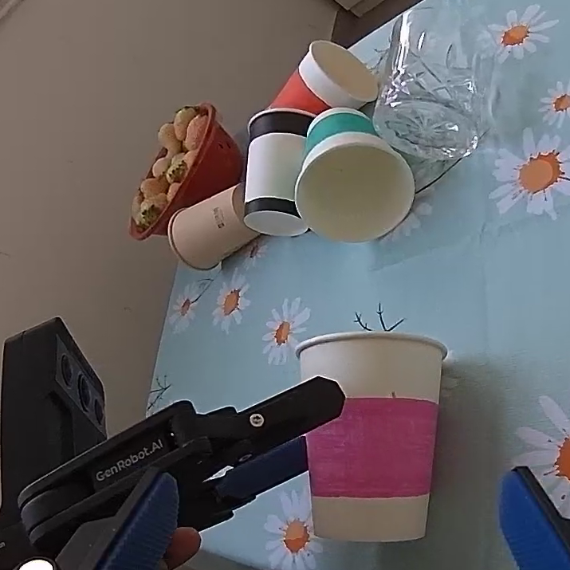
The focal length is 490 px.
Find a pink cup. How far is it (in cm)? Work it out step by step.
Location: (371, 458)
Endpoints: (371, 332), (371, 540)
Span in pixels = 540 - 332 = 208 px
Actual span ≈ 9.4 cm
Depth = focal length × actual span / span in pixels = 490 × 9.4 / 208 = 22.1 cm
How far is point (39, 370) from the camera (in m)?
0.183
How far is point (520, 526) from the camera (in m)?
0.099
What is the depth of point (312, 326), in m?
0.354
